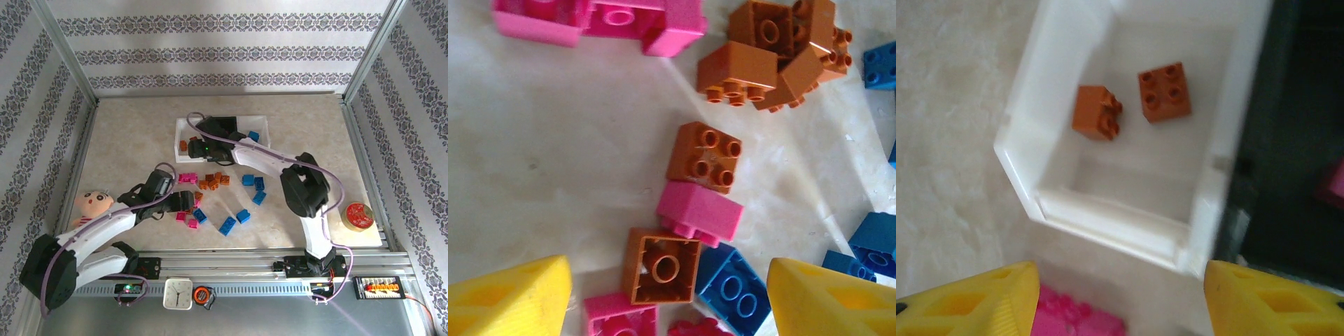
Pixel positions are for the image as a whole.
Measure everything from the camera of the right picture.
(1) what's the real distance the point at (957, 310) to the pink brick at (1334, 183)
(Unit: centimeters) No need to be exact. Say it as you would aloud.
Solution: Sixteen centimetres
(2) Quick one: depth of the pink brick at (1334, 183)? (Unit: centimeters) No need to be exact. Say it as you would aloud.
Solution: Thirteen centimetres
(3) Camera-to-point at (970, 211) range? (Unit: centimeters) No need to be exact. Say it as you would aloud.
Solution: Twenty-five centimetres
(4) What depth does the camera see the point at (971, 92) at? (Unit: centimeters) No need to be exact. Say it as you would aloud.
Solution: Twenty-eight centimetres
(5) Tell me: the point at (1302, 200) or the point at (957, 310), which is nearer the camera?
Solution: The point at (957, 310)
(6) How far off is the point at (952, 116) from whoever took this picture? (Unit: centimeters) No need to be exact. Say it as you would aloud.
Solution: Twenty-eight centimetres
